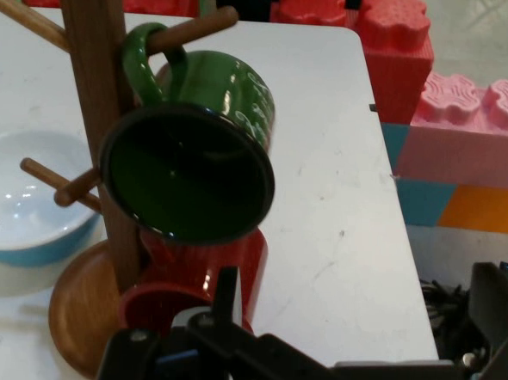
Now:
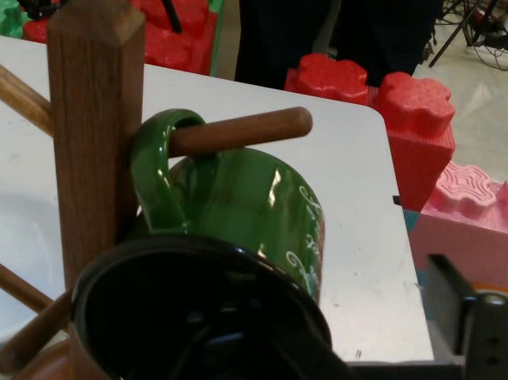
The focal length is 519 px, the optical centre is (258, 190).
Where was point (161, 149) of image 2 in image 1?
[141, 50]
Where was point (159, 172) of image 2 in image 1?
[142, 66]
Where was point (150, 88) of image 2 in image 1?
hidden
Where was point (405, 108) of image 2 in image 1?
[383, 26]
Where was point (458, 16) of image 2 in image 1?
out of view
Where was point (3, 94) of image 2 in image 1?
[31, 25]
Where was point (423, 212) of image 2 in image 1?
[412, 125]
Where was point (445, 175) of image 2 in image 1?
[431, 87]
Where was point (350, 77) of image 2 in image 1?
[329, 3]
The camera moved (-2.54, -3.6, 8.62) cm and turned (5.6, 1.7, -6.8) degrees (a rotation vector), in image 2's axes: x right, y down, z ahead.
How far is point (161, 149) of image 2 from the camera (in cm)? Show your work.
Same point in image 1: (141, 50)
Lens distortion: small
With the camera's turn undone = (141, 50) rotated by (-5.6, -1.7, 6.8) degrees = (142, 89)
Disparity in y = 89 − 149 = -60 px
Pixels from centre = 89 − 190 = -101 px
Depth = (focal length × move down − pixels from centre × move ahead) / disparity = (519 × (-3.6) − (-101) × 8.62) / (-60) = (-1868.4 − (-870.62)) / (-60) = -997.78 / (-60) = 16.6 cm
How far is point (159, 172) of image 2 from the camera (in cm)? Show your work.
Same point in image 1: (142, 66)
Lens distortion: small
With the camera's turn undone = (142, 66) rotated by (-5.6, -1.7, 6.8) degrees = (141, 104)
Disparity in y = 104 − 172 = -68 px
Pixels from centre = 104 − 190 = -86 px
Depth = (focal length × move down − pixels from centre × move ahead) / disparity = (519 × (-3.6) − (-86) × 8.62) / (-68) = (-1868.4 − (-741.32)) / (-68) = -1127.08 / (-68) = 16.6 cm
